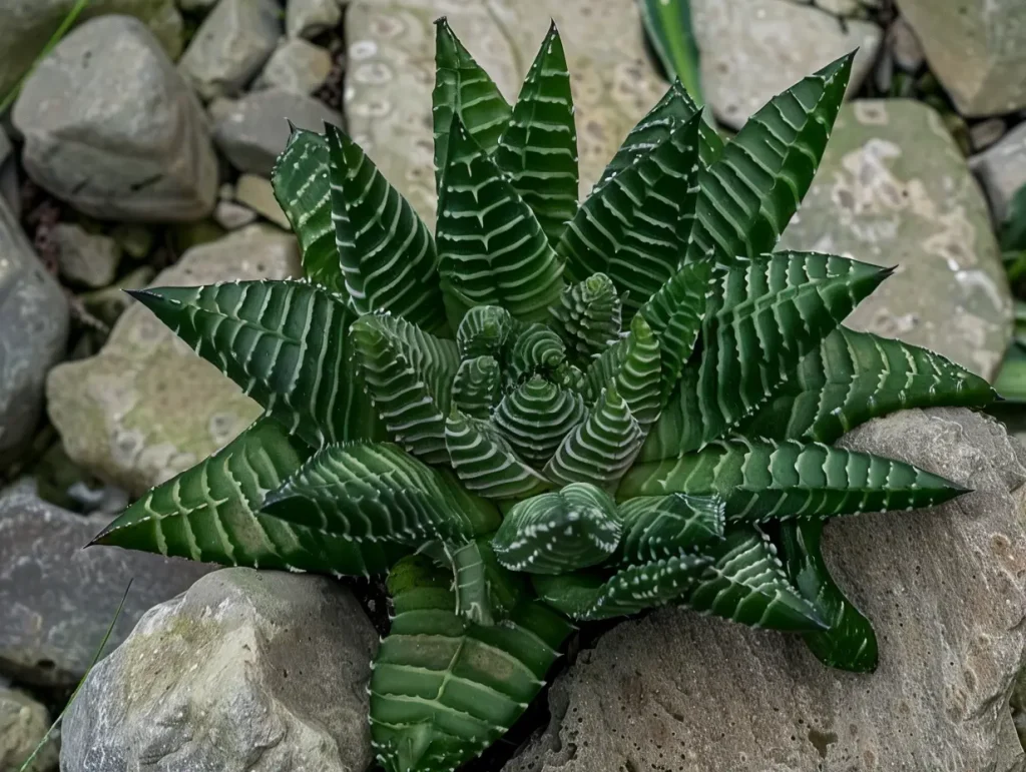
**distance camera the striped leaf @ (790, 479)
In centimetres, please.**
20.7 centimetres

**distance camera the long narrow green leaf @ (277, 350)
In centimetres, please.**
20.5 centimetres

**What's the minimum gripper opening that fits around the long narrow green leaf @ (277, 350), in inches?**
0.7 inches

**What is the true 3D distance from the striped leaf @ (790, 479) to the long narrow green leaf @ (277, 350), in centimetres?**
7.0 centimetres

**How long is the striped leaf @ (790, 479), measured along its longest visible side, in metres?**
0.045 metres

